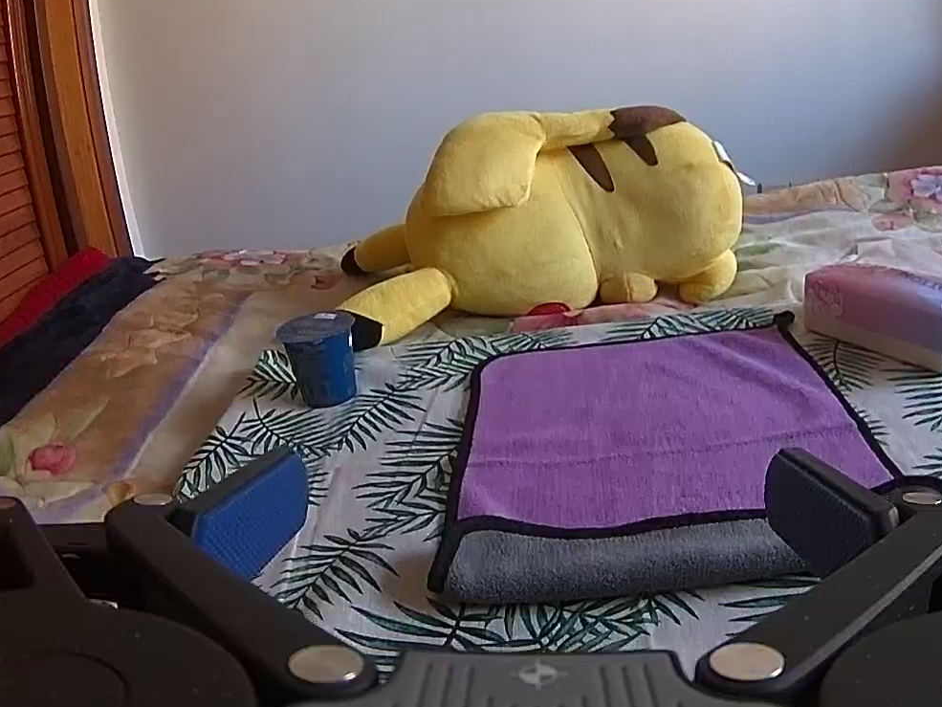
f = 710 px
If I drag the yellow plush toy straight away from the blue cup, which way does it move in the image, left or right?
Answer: right
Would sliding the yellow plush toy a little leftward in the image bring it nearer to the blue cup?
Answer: yes
